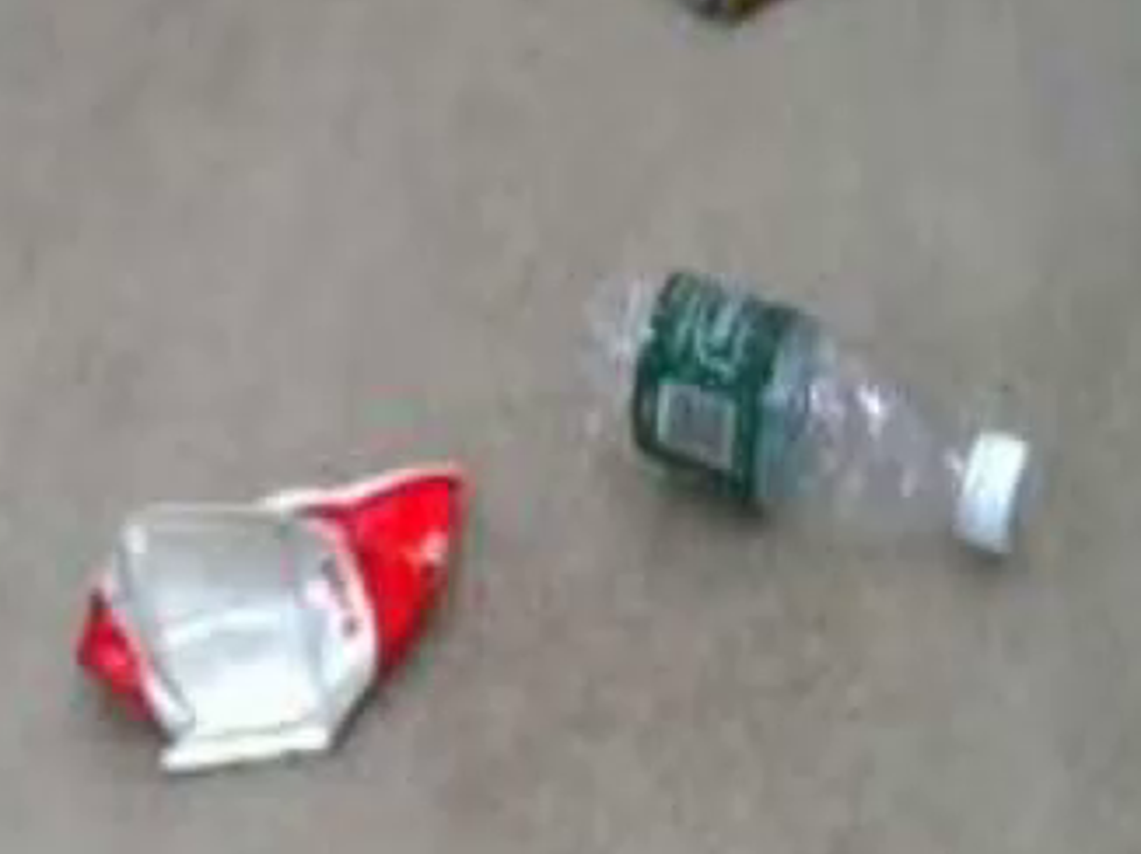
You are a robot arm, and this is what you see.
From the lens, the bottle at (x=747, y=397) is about 66 centimetres away.
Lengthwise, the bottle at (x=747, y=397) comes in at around 18 centimetres.
